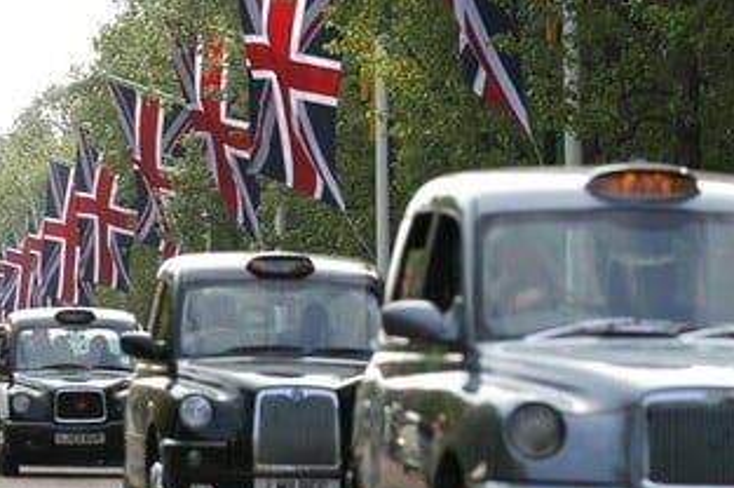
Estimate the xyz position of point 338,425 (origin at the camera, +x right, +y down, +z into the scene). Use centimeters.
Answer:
(-19, 121, 2498)

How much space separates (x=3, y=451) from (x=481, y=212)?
2572 cm

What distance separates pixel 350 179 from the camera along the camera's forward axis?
6608cm

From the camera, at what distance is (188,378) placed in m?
25.7

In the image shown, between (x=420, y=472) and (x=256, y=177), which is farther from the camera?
(x=256, y=177)

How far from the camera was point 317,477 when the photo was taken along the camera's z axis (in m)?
25.0

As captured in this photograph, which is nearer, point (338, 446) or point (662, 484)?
point (662, 484)

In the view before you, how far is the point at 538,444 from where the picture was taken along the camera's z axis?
47.2 feet

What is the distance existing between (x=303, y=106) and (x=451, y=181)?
36100mm

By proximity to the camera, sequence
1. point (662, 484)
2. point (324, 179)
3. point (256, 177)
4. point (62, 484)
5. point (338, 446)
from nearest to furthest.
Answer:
point (662, 484) < point (338, 446) < point (62, 484) < point (324, 179) < point (256, 177)

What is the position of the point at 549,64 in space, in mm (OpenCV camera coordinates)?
(2138, -2098, 43789)

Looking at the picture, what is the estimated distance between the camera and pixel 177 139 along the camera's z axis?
7639cm

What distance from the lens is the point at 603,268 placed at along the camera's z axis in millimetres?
15581

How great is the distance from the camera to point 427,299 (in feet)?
54.4

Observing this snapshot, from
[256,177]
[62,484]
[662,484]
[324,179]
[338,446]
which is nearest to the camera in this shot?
[662,484]

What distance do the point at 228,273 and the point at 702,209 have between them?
1126cm

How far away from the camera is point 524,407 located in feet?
47.3

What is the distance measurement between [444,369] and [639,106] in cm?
2981

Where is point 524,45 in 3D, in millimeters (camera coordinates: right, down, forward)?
(1799, -2270, 42869)

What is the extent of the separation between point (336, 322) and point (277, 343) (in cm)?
44

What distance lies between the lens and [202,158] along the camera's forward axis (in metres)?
76.3

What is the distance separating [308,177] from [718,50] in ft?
53.8

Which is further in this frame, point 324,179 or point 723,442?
point 324,179
